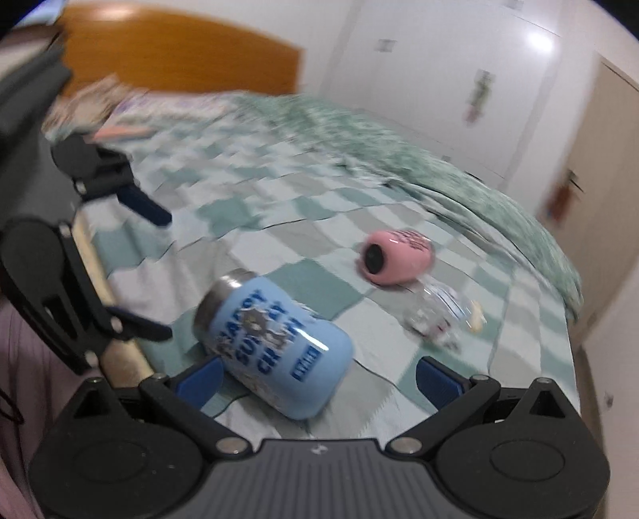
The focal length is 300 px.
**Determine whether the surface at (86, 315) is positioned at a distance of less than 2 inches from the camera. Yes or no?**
no

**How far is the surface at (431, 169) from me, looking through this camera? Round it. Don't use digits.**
thirty-seven inches

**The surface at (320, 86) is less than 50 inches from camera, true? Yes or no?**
no

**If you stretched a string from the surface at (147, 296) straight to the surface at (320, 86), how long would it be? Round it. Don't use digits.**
one hundred one inches

